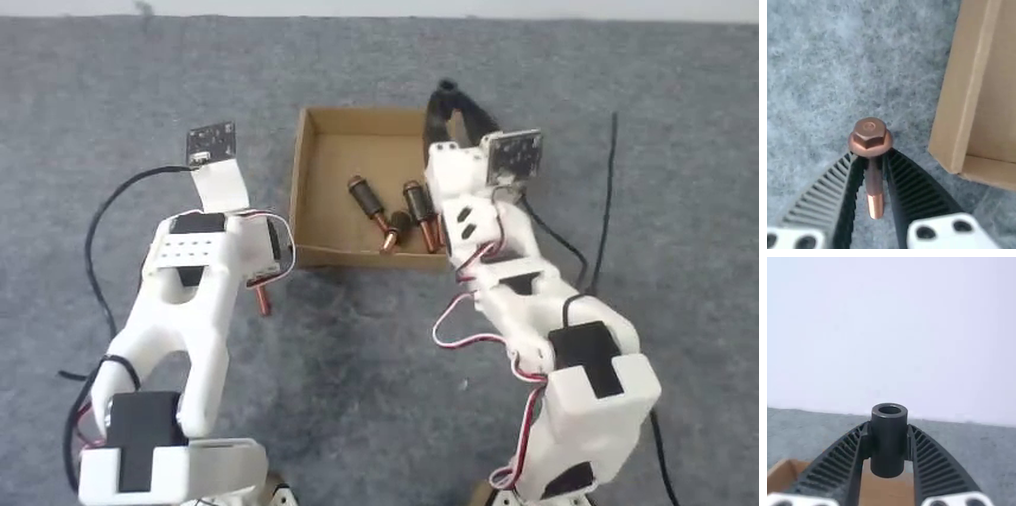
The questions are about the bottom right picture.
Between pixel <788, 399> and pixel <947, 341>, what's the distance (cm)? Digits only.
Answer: 29
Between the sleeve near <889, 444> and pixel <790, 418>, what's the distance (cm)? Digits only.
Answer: 33
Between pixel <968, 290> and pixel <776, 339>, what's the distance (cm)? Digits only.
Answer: 29
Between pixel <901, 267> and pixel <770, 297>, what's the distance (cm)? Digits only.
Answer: 20
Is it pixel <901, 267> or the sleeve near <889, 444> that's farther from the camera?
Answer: pixel <901, 267>
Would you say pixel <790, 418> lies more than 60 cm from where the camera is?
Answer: No.
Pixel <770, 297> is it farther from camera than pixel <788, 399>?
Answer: No.
